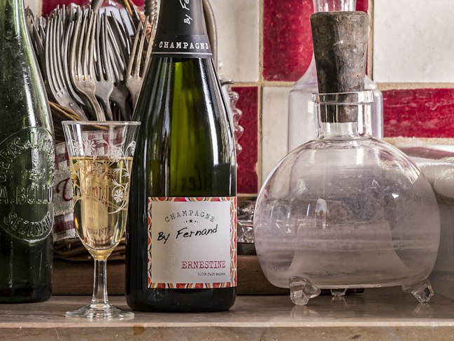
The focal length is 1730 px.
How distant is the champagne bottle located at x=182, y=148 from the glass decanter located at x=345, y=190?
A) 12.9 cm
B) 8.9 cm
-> A) 12.9 cm
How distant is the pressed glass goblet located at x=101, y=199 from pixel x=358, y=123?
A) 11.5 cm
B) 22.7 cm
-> B) 22.7 cm
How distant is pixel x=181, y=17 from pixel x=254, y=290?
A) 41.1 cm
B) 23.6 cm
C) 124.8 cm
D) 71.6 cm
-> B) 23.6 cm
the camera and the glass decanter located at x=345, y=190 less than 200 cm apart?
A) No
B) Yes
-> B) Yes
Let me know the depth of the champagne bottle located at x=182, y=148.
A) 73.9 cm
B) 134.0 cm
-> B) 134.0 cm
